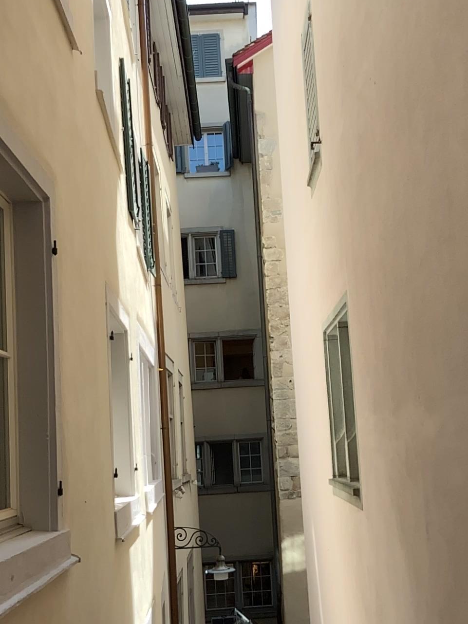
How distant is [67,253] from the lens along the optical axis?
13.2 feet

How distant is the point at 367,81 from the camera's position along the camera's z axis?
166 inches

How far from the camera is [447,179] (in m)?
2.76

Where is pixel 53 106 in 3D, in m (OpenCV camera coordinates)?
(-0.87, -0.98, 3.85)

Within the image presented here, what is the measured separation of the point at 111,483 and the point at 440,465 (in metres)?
2.45

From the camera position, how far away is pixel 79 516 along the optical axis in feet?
13.1

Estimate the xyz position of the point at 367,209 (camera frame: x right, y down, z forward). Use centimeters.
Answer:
(74, -57, 435)

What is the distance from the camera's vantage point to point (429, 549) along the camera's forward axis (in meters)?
3.29

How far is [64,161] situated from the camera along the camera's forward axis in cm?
399

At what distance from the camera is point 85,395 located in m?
4.40

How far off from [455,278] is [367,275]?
5.66 feet

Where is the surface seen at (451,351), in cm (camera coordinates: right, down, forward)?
(81, 15, 286)

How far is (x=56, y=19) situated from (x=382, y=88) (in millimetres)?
1689

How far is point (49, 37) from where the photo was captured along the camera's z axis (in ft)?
12.8

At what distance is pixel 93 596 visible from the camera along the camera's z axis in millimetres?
4042
